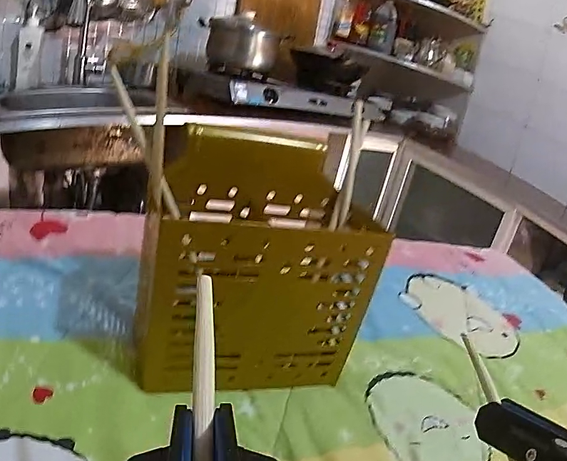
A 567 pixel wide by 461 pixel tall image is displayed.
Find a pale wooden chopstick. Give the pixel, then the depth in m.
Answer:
(203, 356), 0.128 m

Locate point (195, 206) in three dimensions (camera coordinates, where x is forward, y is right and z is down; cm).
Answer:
(30.3, -6.0, -1.7)

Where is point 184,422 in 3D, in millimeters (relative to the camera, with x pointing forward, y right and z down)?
(102, -24, 49)

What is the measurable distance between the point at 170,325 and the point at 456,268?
0.437 meters

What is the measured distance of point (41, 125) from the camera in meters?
0.854

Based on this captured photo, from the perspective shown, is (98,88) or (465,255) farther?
(98,88)

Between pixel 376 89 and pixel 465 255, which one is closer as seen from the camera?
pixel 465 255

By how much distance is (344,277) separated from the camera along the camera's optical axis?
28.3 cm

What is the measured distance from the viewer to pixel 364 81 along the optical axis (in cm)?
221.2

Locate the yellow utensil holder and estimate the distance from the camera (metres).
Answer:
[257, 297], 0.263 metres

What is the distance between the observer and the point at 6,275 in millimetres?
327

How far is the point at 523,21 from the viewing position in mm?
1720

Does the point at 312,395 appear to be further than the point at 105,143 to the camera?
No

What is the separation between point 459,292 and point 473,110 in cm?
181.8

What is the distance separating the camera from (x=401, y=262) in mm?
530

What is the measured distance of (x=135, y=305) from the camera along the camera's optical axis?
1.115 feet

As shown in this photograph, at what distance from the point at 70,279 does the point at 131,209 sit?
1166 mm

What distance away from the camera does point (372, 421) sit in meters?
0.294

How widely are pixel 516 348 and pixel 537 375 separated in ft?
0.135
